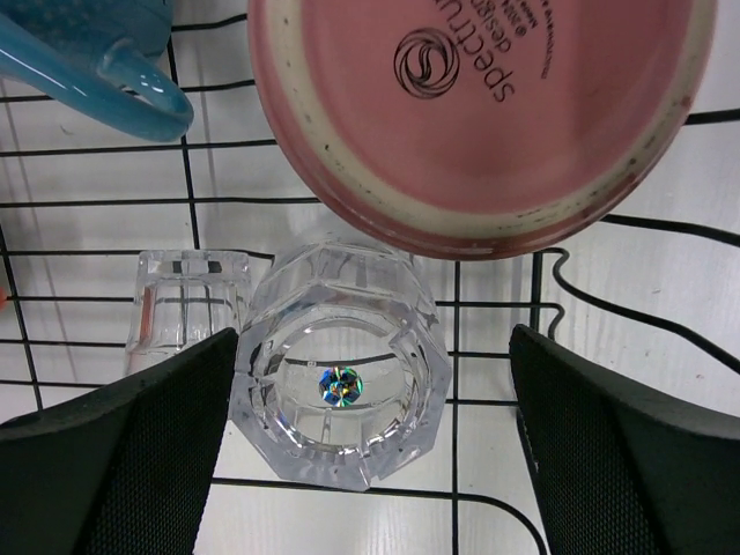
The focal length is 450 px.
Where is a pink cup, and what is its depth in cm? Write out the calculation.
Location: (486, 104)
Edge pixels: (272, 130), (678, 130)
Span in pixels = 678 − 272 = 406 px
Physical span ≈ 7.5 cm
Distance = focal length × physical span / span in pixels = 450 × 7.5 / 406 = 8.3 cm
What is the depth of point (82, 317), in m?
0.277
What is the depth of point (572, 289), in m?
0.229
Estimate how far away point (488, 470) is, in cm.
26.5
